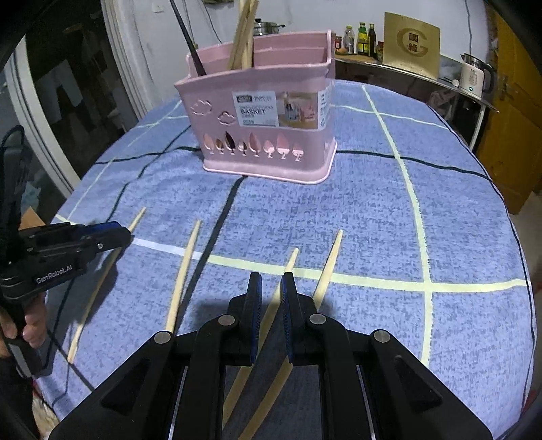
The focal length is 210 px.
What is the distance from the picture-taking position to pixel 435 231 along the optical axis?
135 millimetres

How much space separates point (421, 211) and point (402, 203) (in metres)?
0.020

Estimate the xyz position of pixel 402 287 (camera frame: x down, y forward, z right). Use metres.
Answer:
(0.041, 0.117, 0.090)

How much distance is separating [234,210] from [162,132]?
0.300 metres

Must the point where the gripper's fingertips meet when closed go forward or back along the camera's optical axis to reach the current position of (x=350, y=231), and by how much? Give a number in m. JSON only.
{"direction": "forward", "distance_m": 0.021}

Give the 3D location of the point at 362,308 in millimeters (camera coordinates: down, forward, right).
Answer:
(51, 114, 58)

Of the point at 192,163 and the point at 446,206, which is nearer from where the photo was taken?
the point at 446,206

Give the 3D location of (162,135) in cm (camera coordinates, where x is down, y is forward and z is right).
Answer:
(-17.5, 33.2, -20.5)

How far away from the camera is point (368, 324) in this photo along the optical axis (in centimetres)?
10.8

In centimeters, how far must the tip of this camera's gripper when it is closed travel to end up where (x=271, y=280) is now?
0.7

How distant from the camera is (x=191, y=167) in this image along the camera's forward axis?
237mm

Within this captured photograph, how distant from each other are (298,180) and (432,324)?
0.544ft

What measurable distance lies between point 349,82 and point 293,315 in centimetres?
51.8

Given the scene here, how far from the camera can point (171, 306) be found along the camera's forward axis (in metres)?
0.131

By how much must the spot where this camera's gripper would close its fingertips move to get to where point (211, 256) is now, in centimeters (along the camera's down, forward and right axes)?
(-1.4, 2.6, -4.6)

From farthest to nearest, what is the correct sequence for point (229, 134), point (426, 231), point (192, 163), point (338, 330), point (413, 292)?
1. point (192, 163)
2. point (229, 134)
3. point (426, 231)
4. point (413, 292)
5. point (338, 330)

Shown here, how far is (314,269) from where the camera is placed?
0.446 ft

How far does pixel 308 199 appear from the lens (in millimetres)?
176

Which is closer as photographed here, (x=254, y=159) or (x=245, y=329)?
(x=245, y=329)

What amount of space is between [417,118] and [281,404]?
444 mm

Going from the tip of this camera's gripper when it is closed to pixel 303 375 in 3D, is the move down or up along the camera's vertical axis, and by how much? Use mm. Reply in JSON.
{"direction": "down", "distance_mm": 48}

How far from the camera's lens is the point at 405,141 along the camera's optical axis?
22.2cm

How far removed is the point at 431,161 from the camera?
0.624 ft

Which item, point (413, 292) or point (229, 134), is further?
point (229, 134)

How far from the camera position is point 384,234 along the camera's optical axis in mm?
144

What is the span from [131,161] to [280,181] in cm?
27.8

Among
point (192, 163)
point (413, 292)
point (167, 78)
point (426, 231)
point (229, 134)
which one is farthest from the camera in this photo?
point (167, 78)
